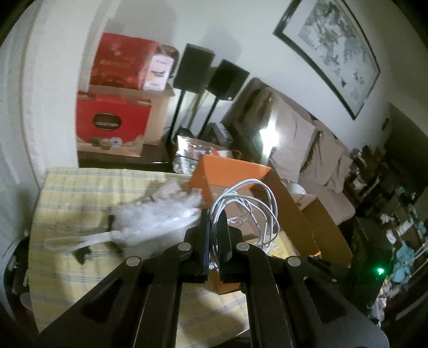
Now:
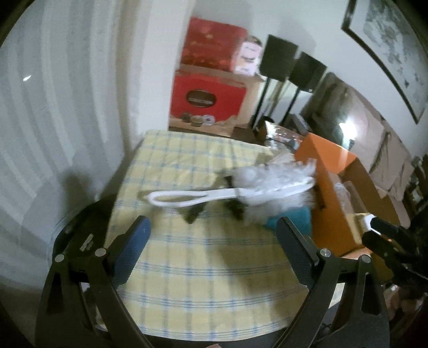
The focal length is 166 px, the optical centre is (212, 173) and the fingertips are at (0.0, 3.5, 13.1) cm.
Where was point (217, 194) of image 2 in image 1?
[93, 239]
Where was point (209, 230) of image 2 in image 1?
[99, 268]
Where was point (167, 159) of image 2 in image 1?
[63, 199]
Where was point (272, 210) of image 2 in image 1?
[151, 247]
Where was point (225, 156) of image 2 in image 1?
[114, 190]
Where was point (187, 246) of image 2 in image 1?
[82, 284]
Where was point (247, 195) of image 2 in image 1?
[122, 237]
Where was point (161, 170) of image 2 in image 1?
[57, 213]
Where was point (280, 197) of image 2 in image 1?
[158, 235]
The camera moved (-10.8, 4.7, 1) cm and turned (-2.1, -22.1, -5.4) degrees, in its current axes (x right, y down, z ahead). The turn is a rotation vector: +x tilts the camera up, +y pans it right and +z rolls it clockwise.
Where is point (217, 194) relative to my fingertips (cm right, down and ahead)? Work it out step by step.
Same point in image 1: (93, 239)
Lens distortion: too large to triangulate
Depth ≈ 23.2 cm
Right of the camera = (x - centre x) × depth / focal length = (217 - 212) × 23.2 / 166 = 0.7 cm
Down from the camera = (y - centre y) × depth / focal length = (194 - 173) × 23.2 / 166 = 2.9 cm
From the fingertips = (right, down, depth) - fingertips = (0.7, 2.9, 23.2) - (0.0, 3.5, 13.1) = (0.7, -0.6, 10.1) cm
Would the fingertips close on that exact spot? no
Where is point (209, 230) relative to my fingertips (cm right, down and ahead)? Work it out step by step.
Same point in image 1: (99, 268)
Lens distortion: too large to triangulate
Depth ≈ 23.7 cm
Right of the camera ≈ -0.5 cm
Down from the camera ≈ 8.5 cm
From the fingertips = (right, down, depth) - fingertips = (-0.5, 8.5, 23.7) - (0.0, 3.5, 13.1) = (-0.5, 5.0, 10.6) cm
Would the fingertips close on that exact spot? no
